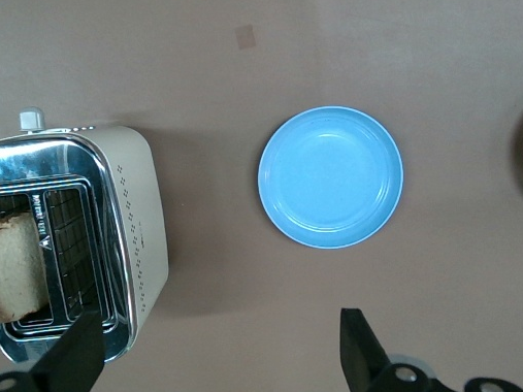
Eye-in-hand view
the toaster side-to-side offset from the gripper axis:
Left 11.7cm.
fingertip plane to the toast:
21.2cm.
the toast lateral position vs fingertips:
Left 22.2cm.
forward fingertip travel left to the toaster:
24.7cm.
